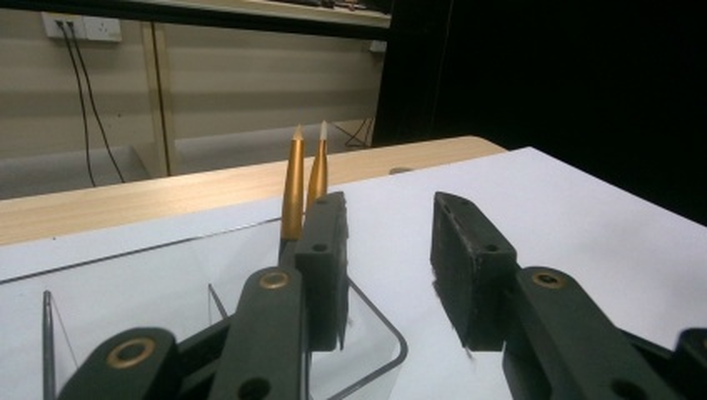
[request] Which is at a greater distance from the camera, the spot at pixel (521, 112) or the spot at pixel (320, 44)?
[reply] The spot at pixel (320, 44) sits farther back.
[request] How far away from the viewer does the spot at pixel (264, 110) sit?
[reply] Somewhere near 1.56 m.
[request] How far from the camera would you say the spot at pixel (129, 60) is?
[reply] 1.14 m, roughly.
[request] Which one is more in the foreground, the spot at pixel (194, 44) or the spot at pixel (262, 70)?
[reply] The spot at pixel (194, 44) is nearer.
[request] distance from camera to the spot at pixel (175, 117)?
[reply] 1.33 m.
